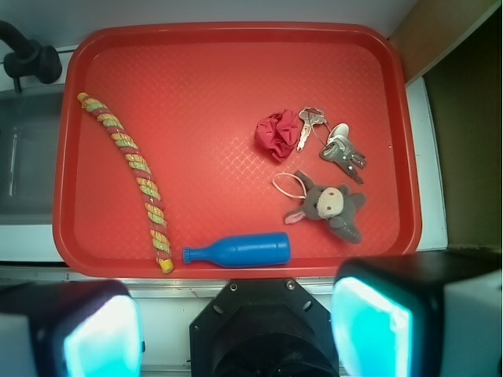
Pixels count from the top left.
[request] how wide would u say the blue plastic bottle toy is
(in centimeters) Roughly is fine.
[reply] 3 centimetres
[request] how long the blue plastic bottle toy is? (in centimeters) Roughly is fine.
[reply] 11 centimetres
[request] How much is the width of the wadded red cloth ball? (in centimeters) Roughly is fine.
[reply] 4 centimetres
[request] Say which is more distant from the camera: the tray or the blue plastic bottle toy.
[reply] The tray
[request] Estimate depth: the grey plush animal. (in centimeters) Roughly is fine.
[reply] 27 centimetres
